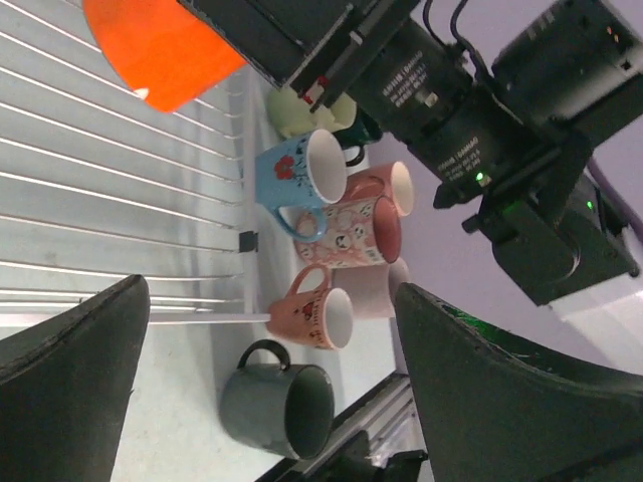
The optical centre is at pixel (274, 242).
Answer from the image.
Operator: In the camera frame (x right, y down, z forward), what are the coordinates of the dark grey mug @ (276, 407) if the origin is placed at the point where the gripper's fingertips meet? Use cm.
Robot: [0.4, 13.4, 24.8]
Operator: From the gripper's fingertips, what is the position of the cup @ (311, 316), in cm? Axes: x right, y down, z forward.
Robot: [4.2, 6.3, 32.0]
